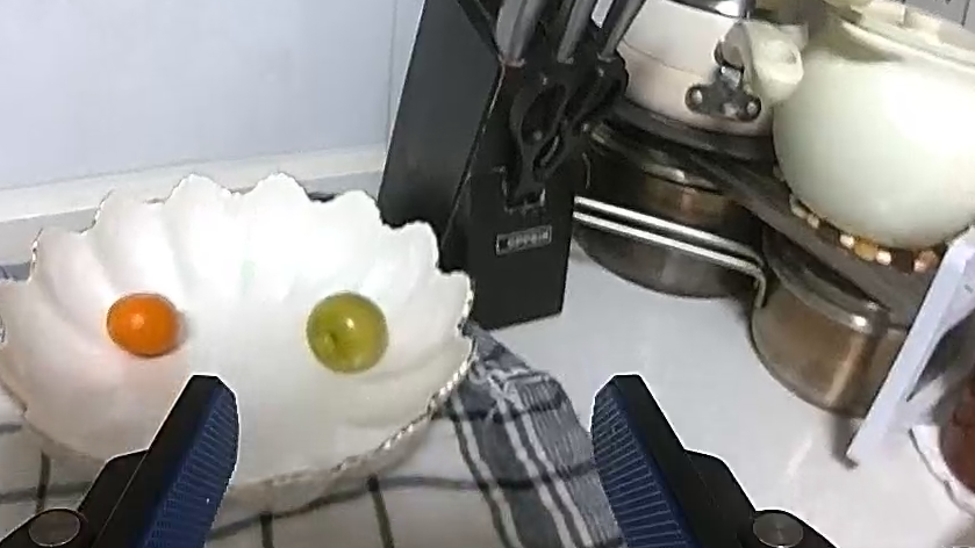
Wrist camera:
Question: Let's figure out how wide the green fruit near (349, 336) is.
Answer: 4.8 cm

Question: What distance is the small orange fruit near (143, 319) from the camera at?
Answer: 41.1 cm

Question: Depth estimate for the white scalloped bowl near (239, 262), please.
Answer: 50.2 cm

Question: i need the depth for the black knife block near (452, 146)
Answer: 44.6 cm

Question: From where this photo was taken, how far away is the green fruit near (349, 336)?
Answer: 41.4 cm

